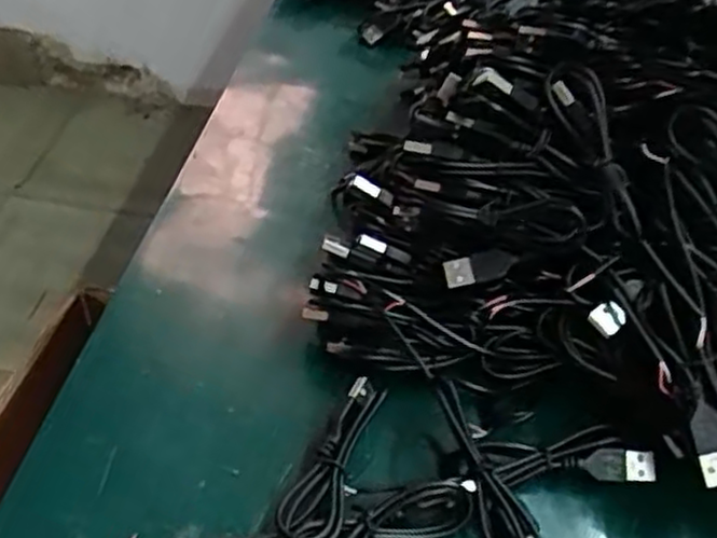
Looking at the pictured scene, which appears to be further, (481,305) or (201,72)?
(201,72)

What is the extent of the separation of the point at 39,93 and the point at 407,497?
1.67 m

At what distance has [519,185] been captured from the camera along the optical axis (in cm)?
34.8

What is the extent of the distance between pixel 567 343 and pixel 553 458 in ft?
0.17

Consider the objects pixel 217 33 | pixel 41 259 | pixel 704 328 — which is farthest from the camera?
pixel 217 33

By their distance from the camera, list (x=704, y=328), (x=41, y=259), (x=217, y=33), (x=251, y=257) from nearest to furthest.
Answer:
(x=704, y=328)
(x=251, y=257)
(x=41, y=259)
(x=217, y=33)

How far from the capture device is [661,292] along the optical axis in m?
0.32

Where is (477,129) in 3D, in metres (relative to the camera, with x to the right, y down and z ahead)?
(0.051, -0.060, 0.343)

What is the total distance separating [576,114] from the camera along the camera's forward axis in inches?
13.47

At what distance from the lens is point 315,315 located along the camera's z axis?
36.3cm

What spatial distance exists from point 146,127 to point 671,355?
152.3 centimetres

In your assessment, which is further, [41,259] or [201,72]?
[201,72]

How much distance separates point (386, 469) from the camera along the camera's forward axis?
327mm

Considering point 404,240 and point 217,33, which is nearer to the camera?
point 404,240

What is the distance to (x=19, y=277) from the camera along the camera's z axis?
4.421 feet

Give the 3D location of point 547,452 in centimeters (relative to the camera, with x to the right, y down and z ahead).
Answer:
(7.8, 7.6, 33.1)

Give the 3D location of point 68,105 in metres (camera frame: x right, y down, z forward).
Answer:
(-0.636, -0.359, 1.737)

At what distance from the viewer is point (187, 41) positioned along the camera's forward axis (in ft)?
5.28

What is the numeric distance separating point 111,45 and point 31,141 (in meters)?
0.26

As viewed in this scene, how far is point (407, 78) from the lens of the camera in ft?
1.80

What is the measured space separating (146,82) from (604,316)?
154.4 cm

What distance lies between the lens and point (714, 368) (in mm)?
310

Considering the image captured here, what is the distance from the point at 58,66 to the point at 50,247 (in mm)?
530
